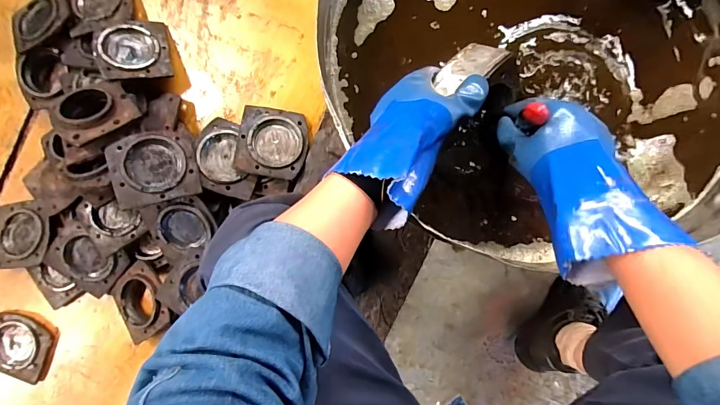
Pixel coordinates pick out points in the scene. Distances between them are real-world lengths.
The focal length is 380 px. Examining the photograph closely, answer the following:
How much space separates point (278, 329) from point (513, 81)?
42.4 cm

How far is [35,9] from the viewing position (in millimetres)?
895

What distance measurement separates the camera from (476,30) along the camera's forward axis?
503 millimetres

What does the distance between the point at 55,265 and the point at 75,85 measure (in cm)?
41.7

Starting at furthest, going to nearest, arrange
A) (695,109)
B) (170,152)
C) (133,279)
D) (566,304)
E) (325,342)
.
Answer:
(133,279) → (170,152) → (566,304) → (695,109) → (325,342)

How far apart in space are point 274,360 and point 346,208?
0.125 metres

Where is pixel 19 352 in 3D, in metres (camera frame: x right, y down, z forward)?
(-0.852, 0.374, 0.939)

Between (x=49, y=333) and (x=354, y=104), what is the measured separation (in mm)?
985

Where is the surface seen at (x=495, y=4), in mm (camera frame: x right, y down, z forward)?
(180, -264, 499)

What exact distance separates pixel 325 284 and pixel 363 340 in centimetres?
13.9

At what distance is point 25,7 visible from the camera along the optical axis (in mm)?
907

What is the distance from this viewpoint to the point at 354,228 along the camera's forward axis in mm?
319

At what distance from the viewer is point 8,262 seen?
0.928 m

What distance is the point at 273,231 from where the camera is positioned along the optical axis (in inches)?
11.47

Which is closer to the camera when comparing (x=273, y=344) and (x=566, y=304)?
(x=273, y=344)

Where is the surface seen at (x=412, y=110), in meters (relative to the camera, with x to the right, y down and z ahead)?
(0.049, -0.087, 0.352)

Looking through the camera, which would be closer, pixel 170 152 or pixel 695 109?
pixel 695 109

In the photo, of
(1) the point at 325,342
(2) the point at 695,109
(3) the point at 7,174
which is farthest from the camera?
(3) the point at 7,174

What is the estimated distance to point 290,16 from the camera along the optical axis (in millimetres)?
866

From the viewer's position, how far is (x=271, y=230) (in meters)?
0.292

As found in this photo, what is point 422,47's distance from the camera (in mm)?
508

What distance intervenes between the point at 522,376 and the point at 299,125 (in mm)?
695

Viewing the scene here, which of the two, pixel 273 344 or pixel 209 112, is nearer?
pixel 273 344
